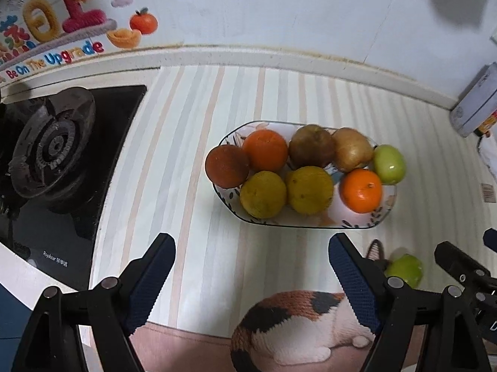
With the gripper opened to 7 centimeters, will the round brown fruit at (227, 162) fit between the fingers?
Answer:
yes
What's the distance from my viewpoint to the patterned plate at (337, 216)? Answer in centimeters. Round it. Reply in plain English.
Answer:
The camera is separated from the patterned plate at (337, 216) by 30 centimeters.
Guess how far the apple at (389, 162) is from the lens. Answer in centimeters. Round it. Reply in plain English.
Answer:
The apple at (389, 162) sits 28 centimeters from the camera.
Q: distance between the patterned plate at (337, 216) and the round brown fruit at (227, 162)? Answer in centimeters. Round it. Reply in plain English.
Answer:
Measured point to point, the patterned plate at (337, 216) and the round brown fruit at (227, 162) are 17 centimeters apart.
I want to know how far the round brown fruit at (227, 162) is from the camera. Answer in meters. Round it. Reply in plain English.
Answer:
Relative to the camera, the round brown fruit at (227, 162) sits at a depth of 0.27 meters.
